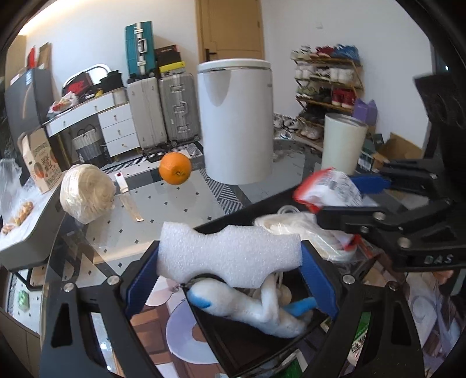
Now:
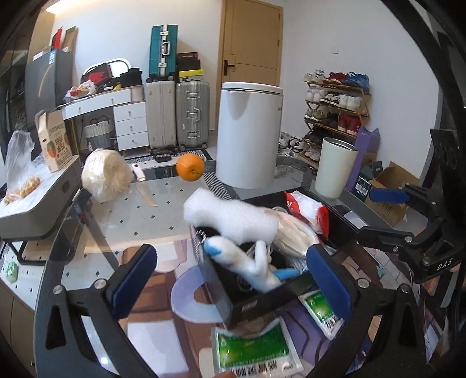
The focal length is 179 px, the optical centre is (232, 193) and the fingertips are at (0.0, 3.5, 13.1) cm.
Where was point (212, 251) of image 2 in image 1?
[198, 304]
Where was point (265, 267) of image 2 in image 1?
[274, 314]
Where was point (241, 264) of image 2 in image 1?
[243, 312]
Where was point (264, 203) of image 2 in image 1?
[268, 208]
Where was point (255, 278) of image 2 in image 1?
[265, 325]
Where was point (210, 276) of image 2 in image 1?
[202, 323]
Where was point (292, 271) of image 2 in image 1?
[310, 301]
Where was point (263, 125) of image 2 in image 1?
[251, 107]
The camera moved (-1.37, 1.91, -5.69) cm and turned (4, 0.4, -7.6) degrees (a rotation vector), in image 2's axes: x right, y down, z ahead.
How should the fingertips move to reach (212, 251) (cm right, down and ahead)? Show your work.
Match in image 1: (198, 304)
Lens distortion: too large to triangulate
Depth by eye ≈ 14.0 cm
Right of the camera ≈ -1.6 cm
Down from the camera ≈ 4.8 cm
From the fingertips = (right, down, depth) - fingertips = (-1.6, 4.8, 14.0) - (0.0, 3.5, 13.1) = (-1.6, 1.3, 0.9) cm
Is that point where the fingertips would close? maybe
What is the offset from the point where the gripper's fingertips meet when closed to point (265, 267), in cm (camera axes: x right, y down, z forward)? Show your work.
Match in image 1: (274, 314)
Lens distortion: too large to triangulate
Depth by eye ≈ 14.1 cm
Right of the camera ≈ 2.8 cm
Down from the camera ≈ 6.3 cm
From the fingertips = (right, down, depth) - fingertips = (2.8, 6.3, 14.1) - (0.0, 3.5, 13.1) = (2.8, 2.8, 1.0) cm
Is that point where the fingertips would close? no
